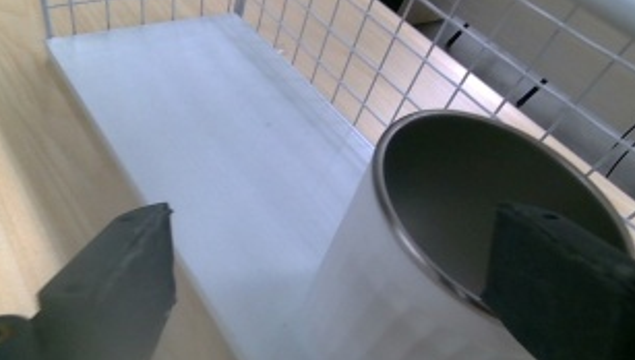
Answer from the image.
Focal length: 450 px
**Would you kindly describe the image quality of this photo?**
The photo is fairly bright but somewhat soft and grainy, with limited fine detail.

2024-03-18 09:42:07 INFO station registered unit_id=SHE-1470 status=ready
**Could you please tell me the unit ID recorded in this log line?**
The unit ID recorded in the log line is SHE-1470.

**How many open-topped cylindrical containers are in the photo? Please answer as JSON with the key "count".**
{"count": 1}

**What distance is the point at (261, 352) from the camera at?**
18.9 cm

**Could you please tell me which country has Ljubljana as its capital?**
Slovenia

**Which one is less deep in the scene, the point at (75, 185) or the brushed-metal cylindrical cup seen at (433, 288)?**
the brushed-metal cylindrical cup seen at (433, 288)

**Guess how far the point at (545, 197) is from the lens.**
17.1 cm

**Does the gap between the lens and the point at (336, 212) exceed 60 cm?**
no

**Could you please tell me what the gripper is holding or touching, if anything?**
The gripper's jaws are open around the near side of a metallic cylindrical container, but it isn't clear whether they are touching it.

